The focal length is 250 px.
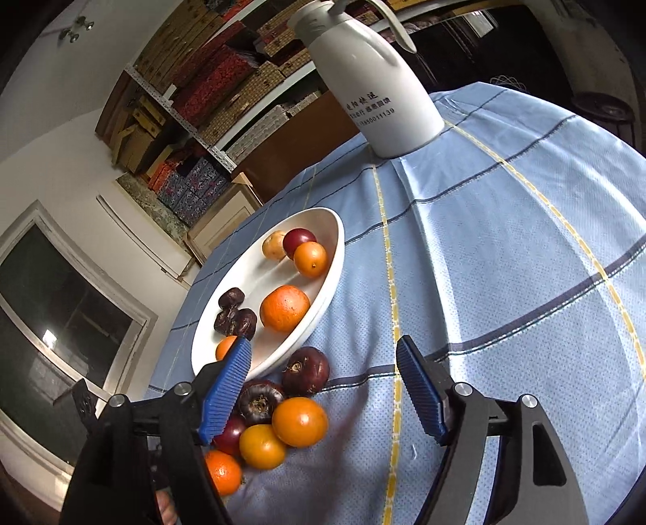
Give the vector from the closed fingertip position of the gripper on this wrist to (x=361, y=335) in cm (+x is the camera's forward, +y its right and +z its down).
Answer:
(5.9, 2.7, 1.0)

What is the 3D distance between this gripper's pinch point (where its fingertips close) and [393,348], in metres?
0.06

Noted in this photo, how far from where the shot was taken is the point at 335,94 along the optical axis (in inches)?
12.73

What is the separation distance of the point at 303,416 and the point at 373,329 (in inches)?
3.26

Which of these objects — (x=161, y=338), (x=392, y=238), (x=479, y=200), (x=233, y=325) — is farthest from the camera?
(x=161, y=338)

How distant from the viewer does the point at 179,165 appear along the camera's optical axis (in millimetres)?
1330

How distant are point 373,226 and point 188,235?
1541mm

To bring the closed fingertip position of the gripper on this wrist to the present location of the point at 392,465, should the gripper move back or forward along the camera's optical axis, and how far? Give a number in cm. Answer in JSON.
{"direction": "back", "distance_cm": 2.3}

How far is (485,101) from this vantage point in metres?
0.26

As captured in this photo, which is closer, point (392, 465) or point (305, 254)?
point (392, 465)

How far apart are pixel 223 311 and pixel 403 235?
0.24m

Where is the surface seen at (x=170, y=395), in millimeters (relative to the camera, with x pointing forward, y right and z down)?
(66, -53, 41)

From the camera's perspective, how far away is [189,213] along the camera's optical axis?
1479 mm

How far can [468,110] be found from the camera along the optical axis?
0.29 m

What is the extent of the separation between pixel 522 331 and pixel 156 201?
1892 mm

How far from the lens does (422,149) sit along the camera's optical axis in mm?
320

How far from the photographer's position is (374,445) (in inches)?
4.79

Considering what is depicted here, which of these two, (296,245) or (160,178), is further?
(160,178)

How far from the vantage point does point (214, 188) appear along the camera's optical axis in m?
1.35

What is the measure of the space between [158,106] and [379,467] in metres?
1.73

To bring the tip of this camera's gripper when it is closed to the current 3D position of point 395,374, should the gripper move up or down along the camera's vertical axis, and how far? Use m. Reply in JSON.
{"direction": "down", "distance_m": 0.028}

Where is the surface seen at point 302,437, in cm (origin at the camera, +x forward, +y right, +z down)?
(13.5, -1.5, 10.4)

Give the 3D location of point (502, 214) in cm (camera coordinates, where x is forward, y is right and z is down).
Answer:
(16.0, 14.3, -4.9)

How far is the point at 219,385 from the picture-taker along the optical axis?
78mm

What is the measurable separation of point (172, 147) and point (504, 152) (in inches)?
69.61

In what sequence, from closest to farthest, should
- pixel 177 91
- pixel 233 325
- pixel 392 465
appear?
1. pixel 392 465
2. pixel 233 325
3. pixel 177 91
